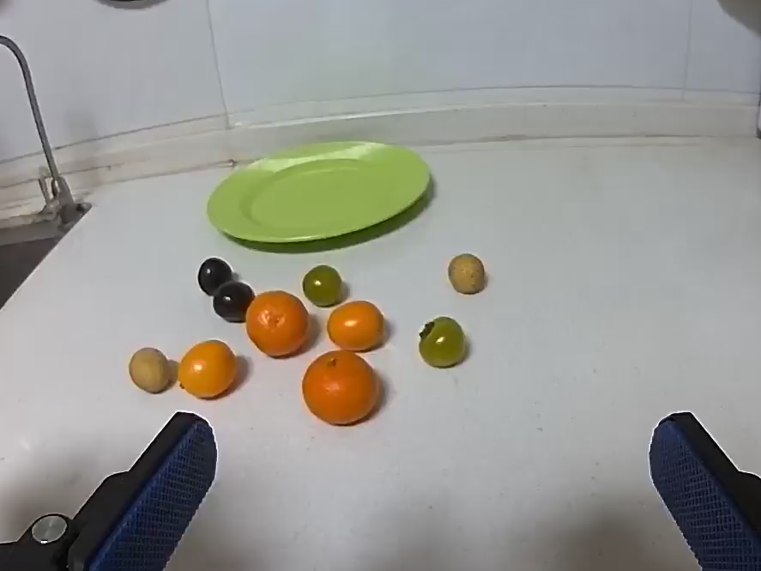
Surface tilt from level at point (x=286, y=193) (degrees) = 3 deg
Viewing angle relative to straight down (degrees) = 55 deg
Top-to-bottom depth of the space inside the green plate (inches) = 0.6 inches
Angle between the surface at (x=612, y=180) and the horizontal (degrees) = 0 deg
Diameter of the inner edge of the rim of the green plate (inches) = 7.4 inches
